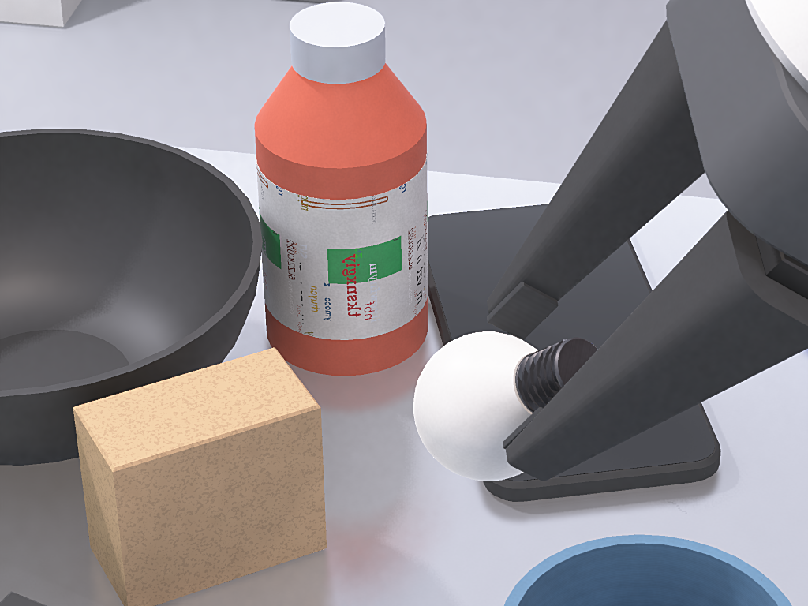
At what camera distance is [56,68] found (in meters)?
2.435

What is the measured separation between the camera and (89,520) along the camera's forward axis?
2.194 ft

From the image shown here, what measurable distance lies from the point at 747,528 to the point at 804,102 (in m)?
0.239

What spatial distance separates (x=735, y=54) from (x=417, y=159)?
0.234 m

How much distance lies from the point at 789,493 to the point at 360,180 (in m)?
0.166

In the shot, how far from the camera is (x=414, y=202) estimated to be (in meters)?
0.724

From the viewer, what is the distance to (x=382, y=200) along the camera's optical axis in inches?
28.04

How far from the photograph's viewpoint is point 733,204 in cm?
47.8

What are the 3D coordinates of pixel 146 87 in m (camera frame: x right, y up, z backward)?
(-0.276, 0.231, -2.397)

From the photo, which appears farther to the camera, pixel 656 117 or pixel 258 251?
pixel 258 251

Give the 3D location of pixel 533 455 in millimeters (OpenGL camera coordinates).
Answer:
(31, -37, -537)

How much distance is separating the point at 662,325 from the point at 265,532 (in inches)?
7.86

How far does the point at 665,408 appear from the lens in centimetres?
51.4

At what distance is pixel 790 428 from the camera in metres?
0.723

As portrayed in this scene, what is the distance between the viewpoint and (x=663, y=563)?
1.687 feet

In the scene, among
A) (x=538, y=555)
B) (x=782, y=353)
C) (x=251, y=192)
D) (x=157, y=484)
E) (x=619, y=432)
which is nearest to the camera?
(x=782, y=353)

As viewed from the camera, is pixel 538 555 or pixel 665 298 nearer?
pixel 665 298
